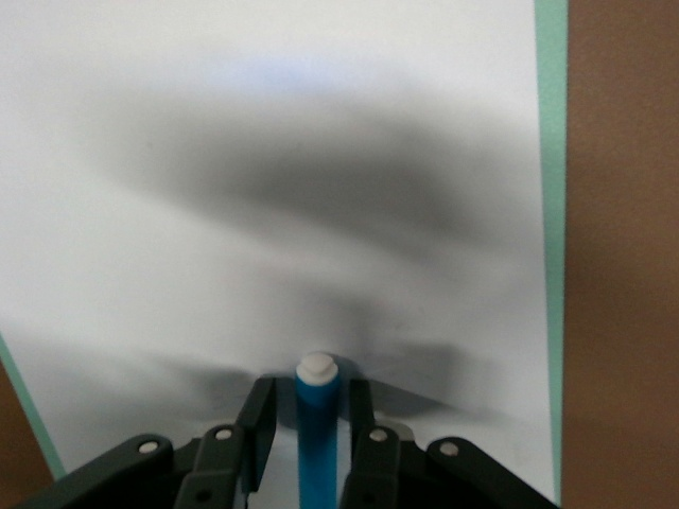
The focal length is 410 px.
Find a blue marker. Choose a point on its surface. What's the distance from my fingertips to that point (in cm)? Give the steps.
Where the fingertips would meet: at (315, 405), depth ~ 16.4 cm
Blue marker: at (317, 425), depth ~ 15.0 cm
Forward = object depth - fingertip depth = 15.0 - 16.4 = -1.4 cm
Right of the fingertips ~ 0.2 cm
Down from the fingertips ~ 0.2 cm
Straight-line distance = sqrt(forward**2 + right**2 + down**2) = sqrt((-1.4)**2 + 0.2**2 + 0.2**2) = 1.4 cm
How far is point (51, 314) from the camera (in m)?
0.159
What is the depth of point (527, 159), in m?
0.129
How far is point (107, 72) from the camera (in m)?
0.130
